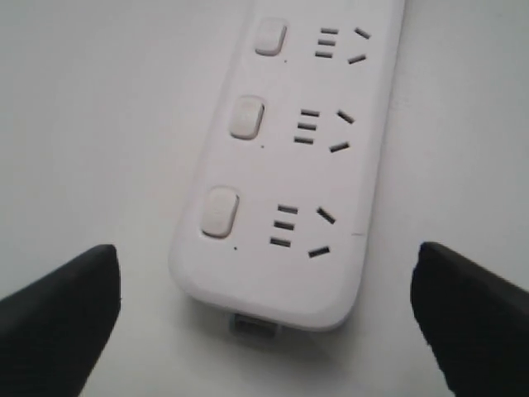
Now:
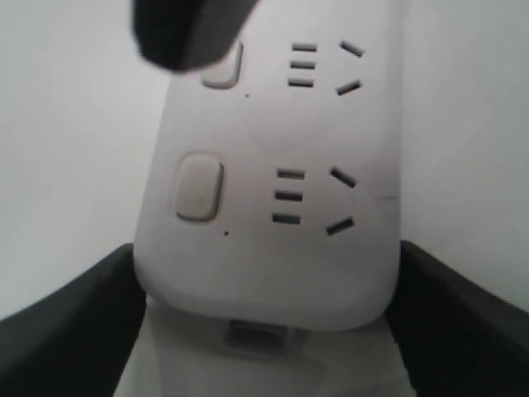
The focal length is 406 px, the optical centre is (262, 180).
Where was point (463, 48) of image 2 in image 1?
[462, 107]
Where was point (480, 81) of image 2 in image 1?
[475, 136]
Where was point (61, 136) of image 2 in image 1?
[138, 166]
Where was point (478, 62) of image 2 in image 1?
[475, 119]
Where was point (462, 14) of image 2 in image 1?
[464, 78]
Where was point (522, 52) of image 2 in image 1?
[514, 112]
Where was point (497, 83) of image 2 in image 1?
[489, 138]
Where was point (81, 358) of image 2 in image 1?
on the gripper
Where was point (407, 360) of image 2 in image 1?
on the gripper
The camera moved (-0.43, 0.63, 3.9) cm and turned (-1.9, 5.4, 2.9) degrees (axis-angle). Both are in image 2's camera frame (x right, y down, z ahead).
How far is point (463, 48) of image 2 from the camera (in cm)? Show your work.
In image 1: (462, 107)
Lens distortion: small
With the camera's turn undone = (462, 107) rotated by (1.9, -5.4, -2.9) degrees = (414, 87)
Shift in x = 414 - 463 = -49 px
Pixels from centre = 414 - 262 = 152 px
Depth = (focal length · move right - pixels from centre · move ahead) / shift = (406 · (-0.43) - 152 · 3.9) / (-49) = (-174.58 - 592.8) / (-49) = -767.38 / (-49) = 15.7 cm
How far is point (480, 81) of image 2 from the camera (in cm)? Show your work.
In image 1: (475, 136)
Lens distortion: small
With the camera's turn undone = (475, 136) rotated by (1.9, -5.4, -2.9) degrees = (427, 115)
Shift in x = 427 - 480 = -53 px
Pixels from centre = 427 - 262 = 165 px
Depth = (focal length · move right - pixels from centre · move ahead) / shift = (406 · (-0.43) - 165 · 3.9) / (-53) = (-174.58 - 643.5) / (-53) = -818.08 / (-53) = 15.4 cm
